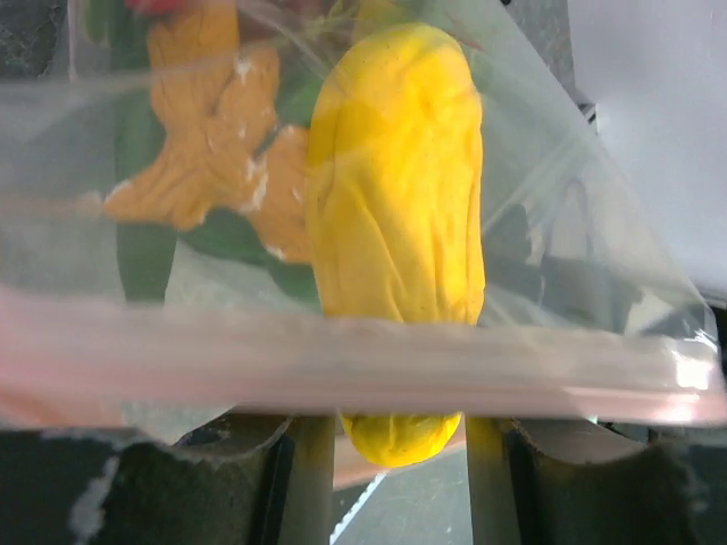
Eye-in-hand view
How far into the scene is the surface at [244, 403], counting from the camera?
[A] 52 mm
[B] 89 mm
[B]
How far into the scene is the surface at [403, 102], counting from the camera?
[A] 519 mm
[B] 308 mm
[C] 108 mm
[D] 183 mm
[C]
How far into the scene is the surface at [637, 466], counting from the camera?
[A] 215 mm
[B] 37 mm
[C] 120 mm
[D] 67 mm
[B]
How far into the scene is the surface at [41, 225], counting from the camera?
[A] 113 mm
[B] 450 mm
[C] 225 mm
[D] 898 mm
[C]
